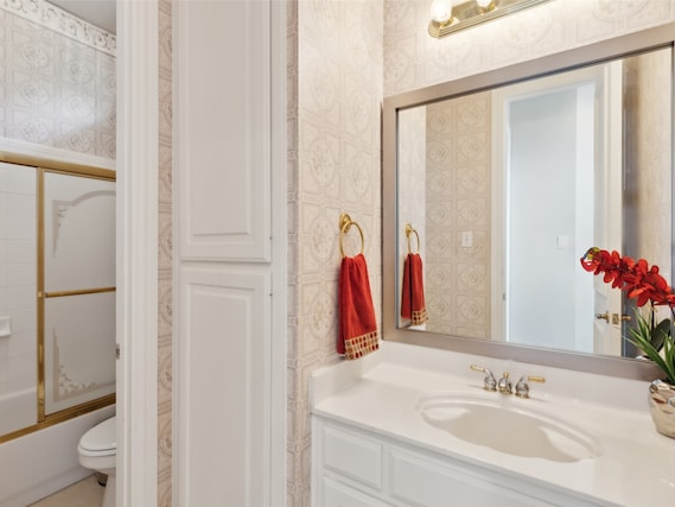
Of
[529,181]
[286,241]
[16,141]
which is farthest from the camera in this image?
[16,141]

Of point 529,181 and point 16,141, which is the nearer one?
point 529,181

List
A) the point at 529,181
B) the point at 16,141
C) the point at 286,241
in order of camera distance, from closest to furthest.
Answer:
the point at 286,241 < the point at 529,181 < the point at 16,141

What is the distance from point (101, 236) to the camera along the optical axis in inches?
90.3

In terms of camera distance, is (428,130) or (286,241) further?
(428,130)

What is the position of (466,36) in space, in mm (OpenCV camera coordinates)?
(450, -758, 1312)

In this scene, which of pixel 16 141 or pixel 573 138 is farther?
pixel 16 141

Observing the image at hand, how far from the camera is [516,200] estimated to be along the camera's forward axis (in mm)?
1244

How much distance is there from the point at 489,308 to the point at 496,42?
90cm

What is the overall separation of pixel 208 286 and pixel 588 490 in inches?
42.1

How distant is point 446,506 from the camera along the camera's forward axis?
89 cm

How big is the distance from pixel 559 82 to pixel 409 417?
1.10 meters

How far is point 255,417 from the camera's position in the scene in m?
1.08

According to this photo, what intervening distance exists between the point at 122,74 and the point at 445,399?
4.71 feet

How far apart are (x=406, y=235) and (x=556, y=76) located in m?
0.69

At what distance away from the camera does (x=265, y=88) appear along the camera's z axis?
1.06 metres

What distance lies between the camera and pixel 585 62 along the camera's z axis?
1126mm

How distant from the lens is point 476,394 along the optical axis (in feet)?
3.85

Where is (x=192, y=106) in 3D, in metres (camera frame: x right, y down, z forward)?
(-0.48, -0.49, 1.22)

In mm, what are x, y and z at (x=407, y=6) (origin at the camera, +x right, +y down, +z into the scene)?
(265, -941, 1426)

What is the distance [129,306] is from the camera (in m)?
1.15

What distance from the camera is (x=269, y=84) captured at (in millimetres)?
1054

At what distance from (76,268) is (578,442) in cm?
251
